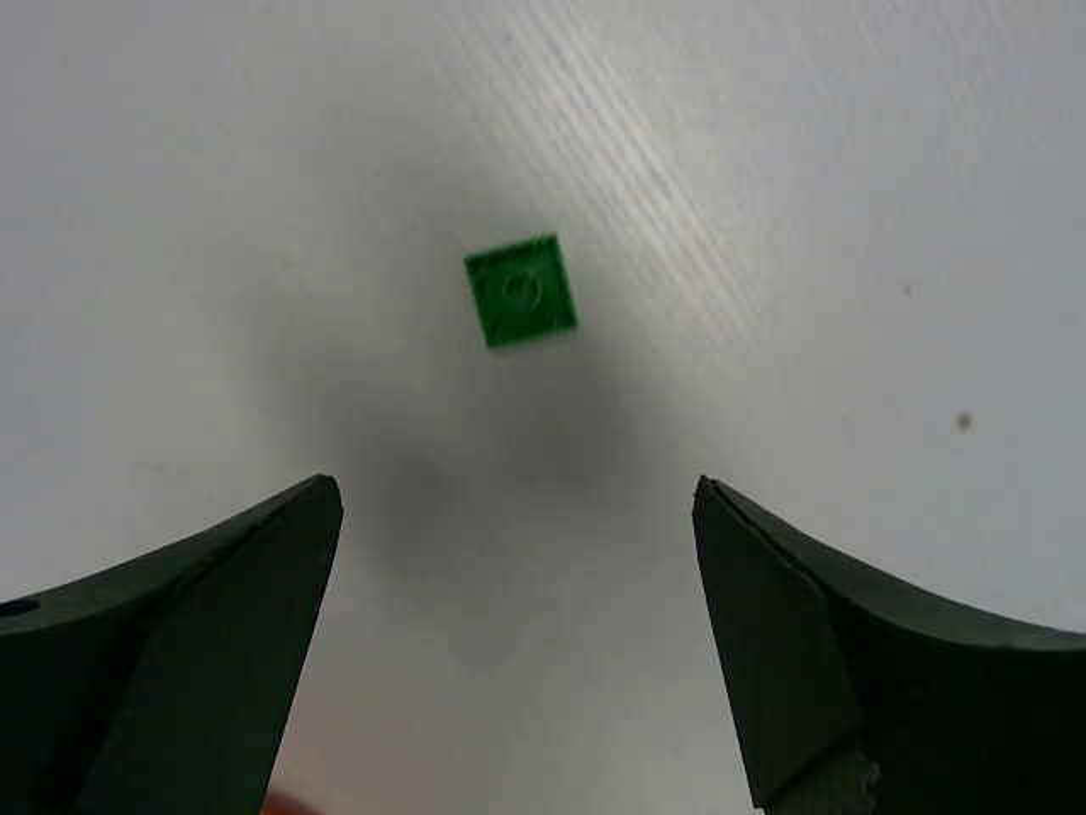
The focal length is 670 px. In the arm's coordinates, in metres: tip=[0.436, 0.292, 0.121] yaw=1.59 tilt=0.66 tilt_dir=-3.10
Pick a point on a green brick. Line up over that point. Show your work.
Green brick: pixel (518, 281)
Going straight down, the gripper lands at: (533, 399)
Offset right in the picture ≈ -0.004 m
Offset up in the picture ≈ 0.044 m
Picture right, in the arm's axes = (cos(yaw), sin(yaw)) = (cos(1.59), sin(1.59)) = (-0.019, 1.000)
Picture up, in the arm's axes = (-sin(yaw), cos(yaw)) = (-1.000, -0.019)
Move = offset right · picture right + offset up · picture up = -0.004 · (-0.019, 1.000) + 0.044 · (-1.000, -0.019) = (-0.044, -0.005) m
Goal = tip + move = (0.436, 0.292) + (-0.044, -0.005) = (0.392, 0.287) m
Length of the move = √((-0.044)² + (-0.005)²) = 0.044 m
Lined up before moving (within 0.02 m)? 0.044 ≥ 0.02, so no
